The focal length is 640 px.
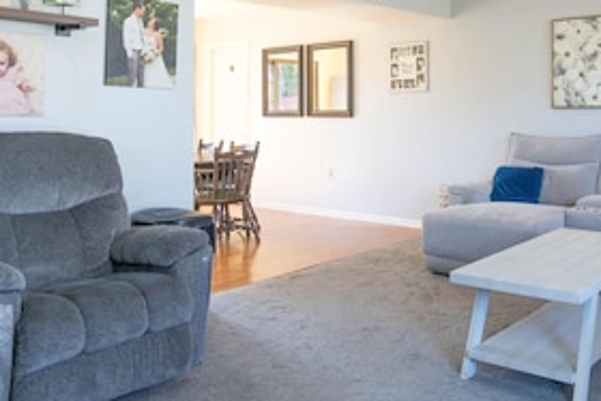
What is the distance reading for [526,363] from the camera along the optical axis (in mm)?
2627

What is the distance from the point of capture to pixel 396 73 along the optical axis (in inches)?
250

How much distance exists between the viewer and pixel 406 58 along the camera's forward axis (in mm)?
6250

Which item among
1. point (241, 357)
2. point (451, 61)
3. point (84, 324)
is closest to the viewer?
point (84, 324)

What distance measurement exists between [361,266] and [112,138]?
196cm

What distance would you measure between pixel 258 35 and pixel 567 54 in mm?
3844

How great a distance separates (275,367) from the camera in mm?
3123

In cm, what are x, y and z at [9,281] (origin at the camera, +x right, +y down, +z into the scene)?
(-95, 25, 251)

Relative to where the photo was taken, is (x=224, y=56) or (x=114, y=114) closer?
(x=114, y=114)

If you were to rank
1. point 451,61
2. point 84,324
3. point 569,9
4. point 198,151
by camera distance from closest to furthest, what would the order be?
point 84,324 < point 569,9 < point 451,61 < point 198,151

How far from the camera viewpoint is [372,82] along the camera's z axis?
657 cm

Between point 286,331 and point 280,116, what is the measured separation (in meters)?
4.28

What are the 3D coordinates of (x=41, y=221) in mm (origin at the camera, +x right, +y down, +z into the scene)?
(-1082, 63, 3148)

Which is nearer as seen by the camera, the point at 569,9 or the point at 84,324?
the point at 84,324

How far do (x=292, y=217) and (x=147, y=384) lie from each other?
14.3 ft

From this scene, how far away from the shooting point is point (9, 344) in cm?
253

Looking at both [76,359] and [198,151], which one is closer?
[76,359]

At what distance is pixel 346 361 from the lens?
312cm

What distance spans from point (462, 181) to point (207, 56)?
4.03 meters

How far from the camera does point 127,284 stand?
9.39 ft

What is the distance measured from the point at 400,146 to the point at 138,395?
159 inches

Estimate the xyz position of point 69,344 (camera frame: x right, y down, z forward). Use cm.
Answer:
(-78, 48, 261)

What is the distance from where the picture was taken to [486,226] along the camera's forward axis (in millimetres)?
4242
